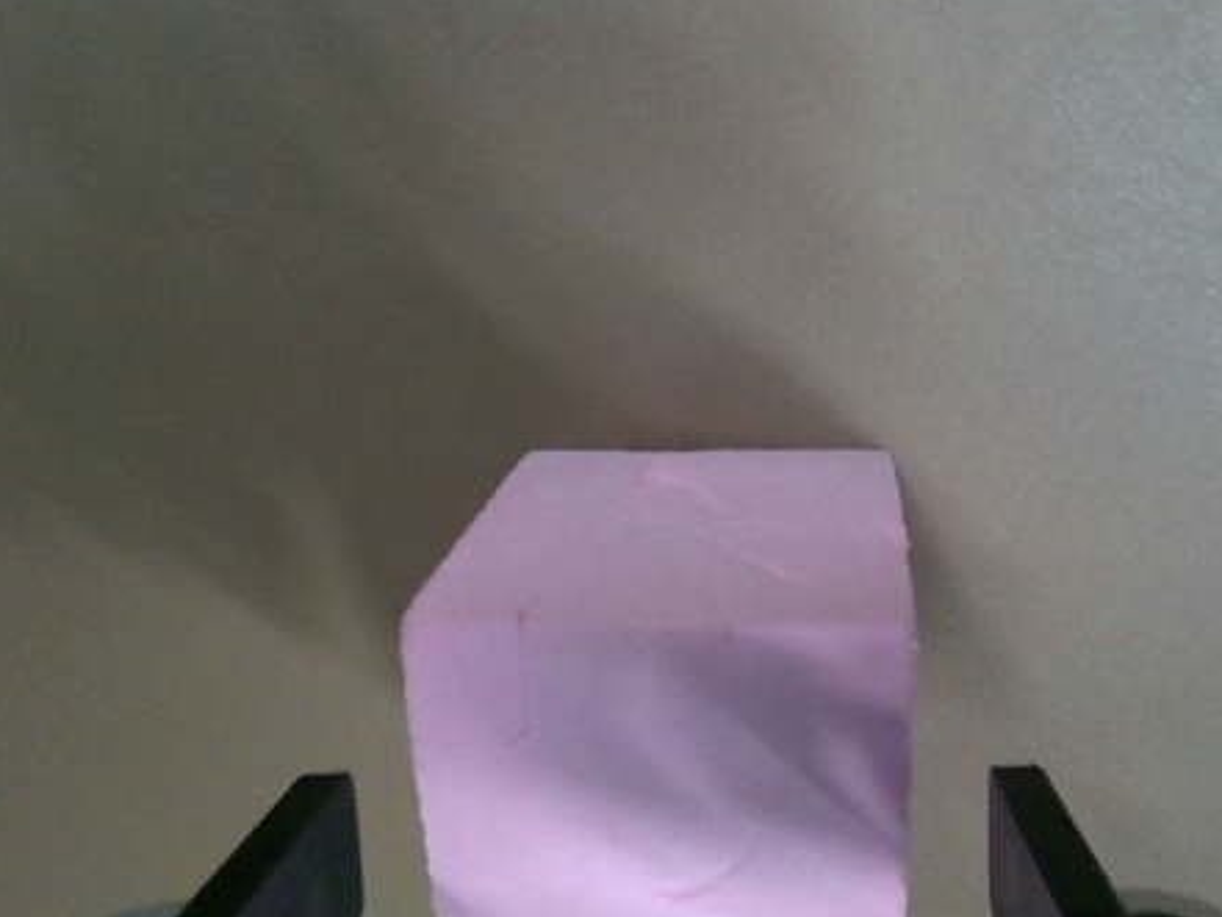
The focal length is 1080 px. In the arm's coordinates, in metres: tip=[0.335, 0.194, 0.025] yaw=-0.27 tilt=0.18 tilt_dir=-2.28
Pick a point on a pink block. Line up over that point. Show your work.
Pink block: at (658, 652)
Spot straight below the gripper: (675, 782)
Error right in the picture ≈ 0.003 m
Error up in the picture ≈ 0.040 m
Picture right, in the arm's axes = (cos(yaw), sin(yaw)) = (cos(-0.27), sin(-0.27)) = (0.964, -0.267)
Picture up, in the arm's axes = (-sin(yaw), cos(yaw)) = (0.267, 0.964)
Move = error right · picture right + error up · picture up = 0.003 · (0.964, -0.267) + 0.040 · (0.267, 0.964) = (0.014, 0.038) m
Goal = tip + move = (0.335, 0.194) + (0.014, 0.038) = (0.349, 0.232) m
Distance to move = √(0.014² + 0.038²) = 0.040 m
Lined up before the move (within 0.02 m)? 0.040 ≥ 0.02, so no
